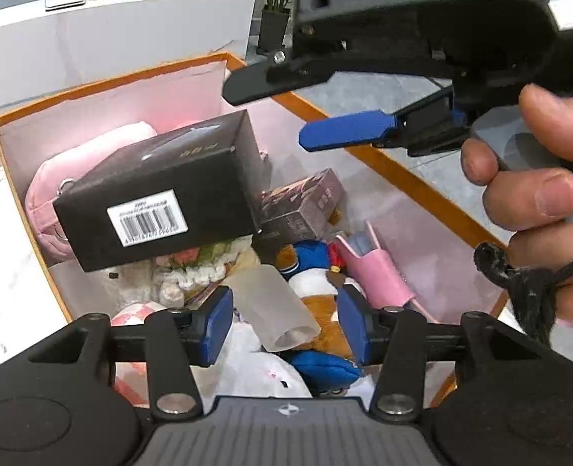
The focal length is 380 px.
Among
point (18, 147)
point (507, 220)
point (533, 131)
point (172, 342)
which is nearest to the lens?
point (172, 342)

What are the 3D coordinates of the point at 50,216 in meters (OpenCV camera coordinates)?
(-0.169, -0.009, 0.231)

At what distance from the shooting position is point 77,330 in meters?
0.083

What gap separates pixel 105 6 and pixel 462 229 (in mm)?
1318

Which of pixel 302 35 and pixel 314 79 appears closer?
pixel 302 35

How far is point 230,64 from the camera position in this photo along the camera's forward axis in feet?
1.035

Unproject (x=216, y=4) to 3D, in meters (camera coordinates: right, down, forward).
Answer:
(-0.274, -0.875, 1.237)

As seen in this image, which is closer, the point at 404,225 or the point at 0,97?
the point at 404,225

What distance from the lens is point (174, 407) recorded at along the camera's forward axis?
2.35 inches

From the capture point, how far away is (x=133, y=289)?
19.9cm

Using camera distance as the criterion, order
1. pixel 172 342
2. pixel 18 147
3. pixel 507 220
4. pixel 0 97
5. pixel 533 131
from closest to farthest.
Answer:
pixel 172 342 < pixel 533 131 < pixel 507 220 < pixel 18 147 < pixel 0 97

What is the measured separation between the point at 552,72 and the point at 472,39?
34mm

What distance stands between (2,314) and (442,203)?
1.082 ft

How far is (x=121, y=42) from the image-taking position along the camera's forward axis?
3.750ft

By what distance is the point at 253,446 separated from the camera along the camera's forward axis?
2.09 inches

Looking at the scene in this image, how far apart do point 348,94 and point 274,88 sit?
1439 millimetres

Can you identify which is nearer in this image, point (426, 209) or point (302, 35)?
point (302, 35)

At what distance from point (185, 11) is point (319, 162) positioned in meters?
1.250

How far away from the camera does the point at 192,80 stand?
30.3 cm

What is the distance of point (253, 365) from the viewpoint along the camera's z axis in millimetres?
164

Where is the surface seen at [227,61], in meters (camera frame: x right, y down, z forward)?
(-0.055, -0.156, 0.316)

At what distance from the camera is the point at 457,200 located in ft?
3.686

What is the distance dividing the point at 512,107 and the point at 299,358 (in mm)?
166
